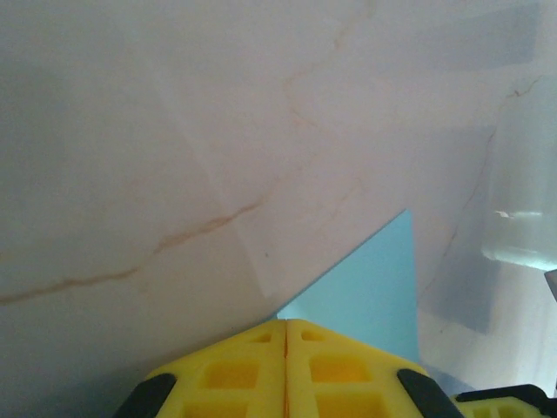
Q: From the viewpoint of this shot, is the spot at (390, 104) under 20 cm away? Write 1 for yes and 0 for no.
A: 1
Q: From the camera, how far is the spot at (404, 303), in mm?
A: 138 mm
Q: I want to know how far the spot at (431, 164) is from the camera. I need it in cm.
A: 13.3 cm
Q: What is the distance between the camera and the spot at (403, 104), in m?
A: 0.112 m
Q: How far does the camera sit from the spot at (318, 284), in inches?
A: 3.9 in
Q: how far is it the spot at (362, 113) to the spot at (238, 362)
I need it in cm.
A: 7.3 cm
